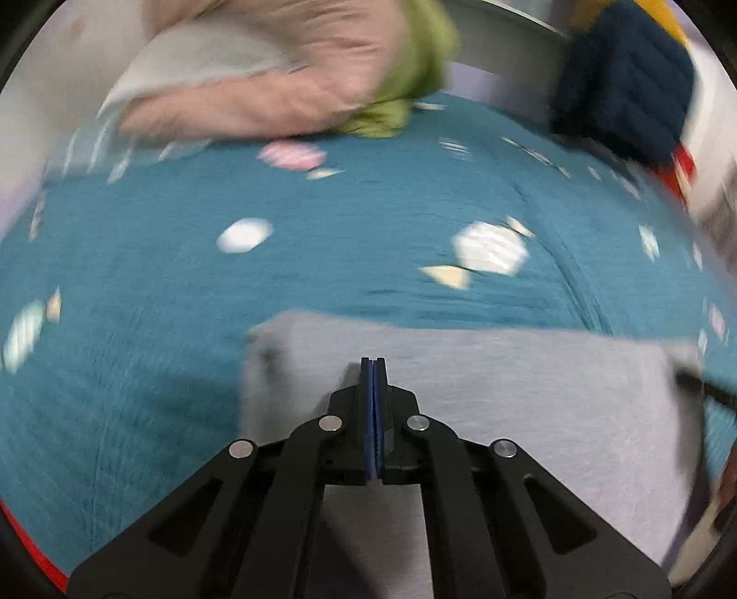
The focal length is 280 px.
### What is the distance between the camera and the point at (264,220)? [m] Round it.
0.24 m.

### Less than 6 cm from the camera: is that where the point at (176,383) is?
No.

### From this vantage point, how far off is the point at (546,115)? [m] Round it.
0.73 m.

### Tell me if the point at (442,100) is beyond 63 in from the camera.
No.

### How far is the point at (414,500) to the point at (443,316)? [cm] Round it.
12 cm.

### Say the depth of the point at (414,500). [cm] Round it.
11 cm.

